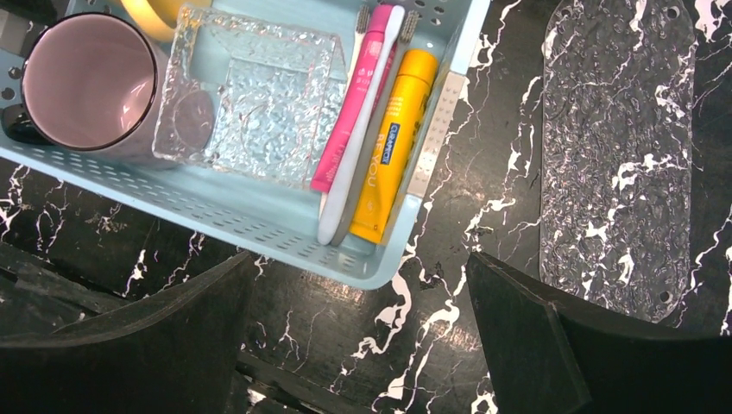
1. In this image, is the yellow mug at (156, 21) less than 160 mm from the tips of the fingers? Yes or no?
No
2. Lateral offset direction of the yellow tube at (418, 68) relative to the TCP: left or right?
Right
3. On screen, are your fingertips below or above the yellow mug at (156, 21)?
Below
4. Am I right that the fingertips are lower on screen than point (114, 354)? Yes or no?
No
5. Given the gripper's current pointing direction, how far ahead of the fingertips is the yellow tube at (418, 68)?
Approximately 178 mm
